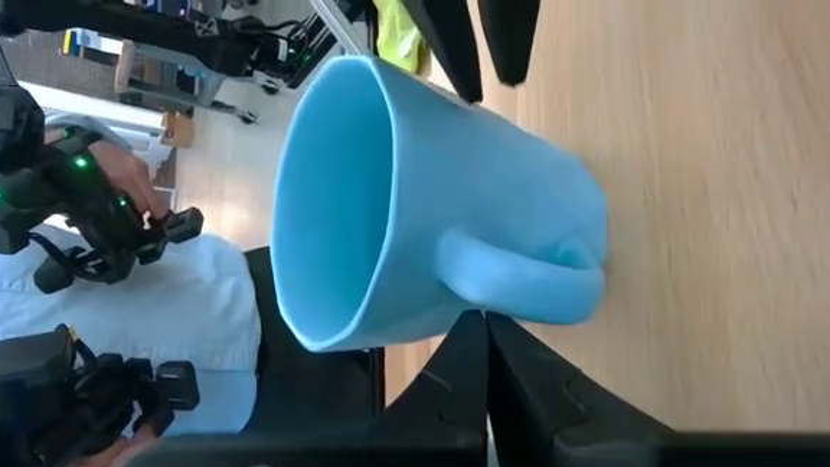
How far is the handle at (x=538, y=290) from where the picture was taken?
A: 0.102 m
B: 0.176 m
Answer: A
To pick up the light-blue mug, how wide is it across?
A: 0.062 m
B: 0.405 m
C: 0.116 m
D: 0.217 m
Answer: A
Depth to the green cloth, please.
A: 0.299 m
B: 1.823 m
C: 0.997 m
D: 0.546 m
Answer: D
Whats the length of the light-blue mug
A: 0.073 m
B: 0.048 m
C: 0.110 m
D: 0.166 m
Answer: C
